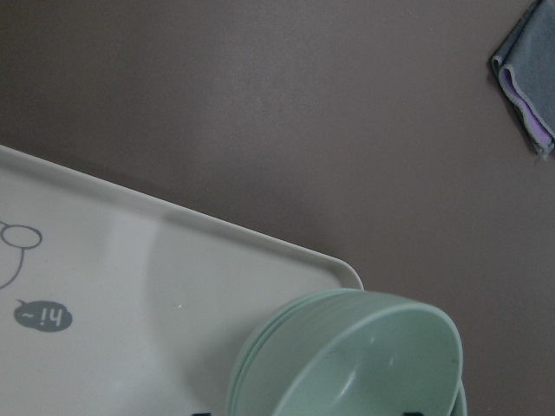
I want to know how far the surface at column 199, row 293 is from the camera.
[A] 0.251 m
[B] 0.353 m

A

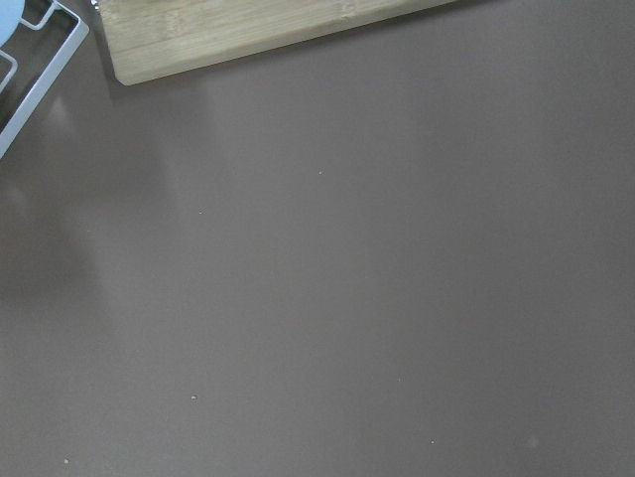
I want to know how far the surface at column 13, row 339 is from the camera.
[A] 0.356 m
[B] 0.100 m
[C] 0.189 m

A

